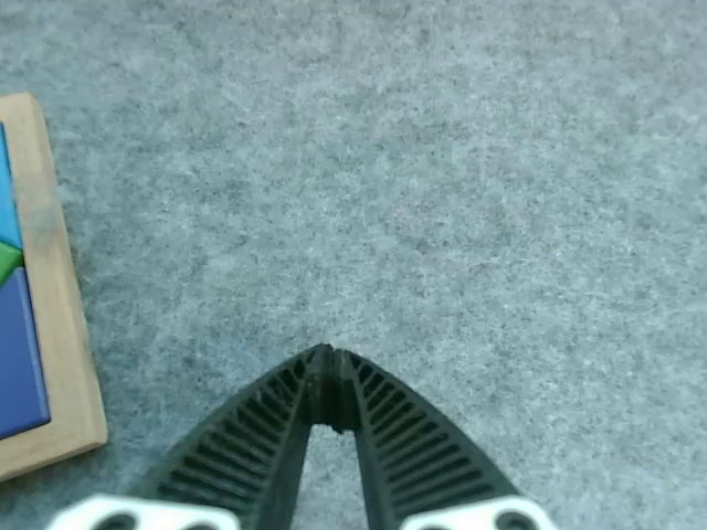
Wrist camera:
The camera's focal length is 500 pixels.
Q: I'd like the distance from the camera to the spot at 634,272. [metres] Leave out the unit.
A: 0.168
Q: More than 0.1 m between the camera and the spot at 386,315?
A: Yes
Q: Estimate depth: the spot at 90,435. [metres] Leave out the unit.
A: 0.130
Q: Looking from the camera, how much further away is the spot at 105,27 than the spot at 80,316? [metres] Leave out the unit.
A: 0.048
